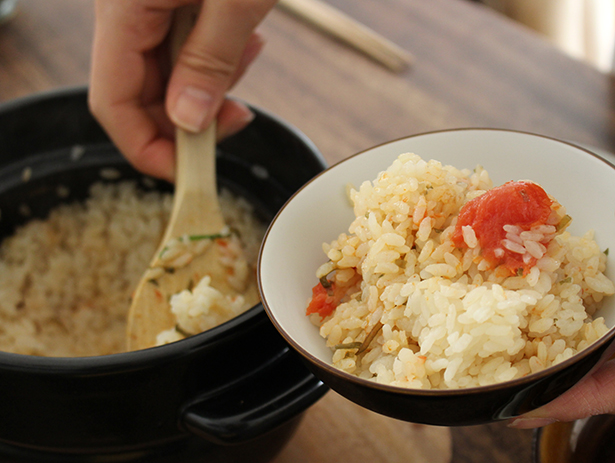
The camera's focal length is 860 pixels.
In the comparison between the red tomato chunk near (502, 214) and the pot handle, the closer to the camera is the red tomato chunk.
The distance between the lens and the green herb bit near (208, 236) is 43 cm.
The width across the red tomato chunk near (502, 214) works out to 3 cm.
